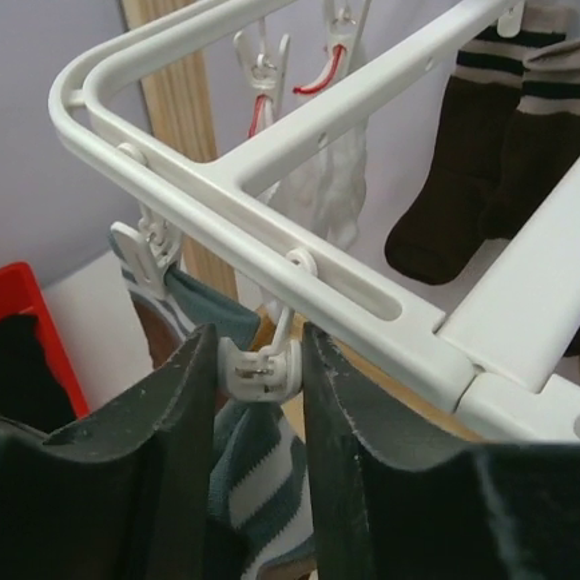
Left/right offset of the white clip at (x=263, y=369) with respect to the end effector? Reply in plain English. The sideways correction needed to align the end effector with the white clip at (x=263, y=369) is 1 mm right.
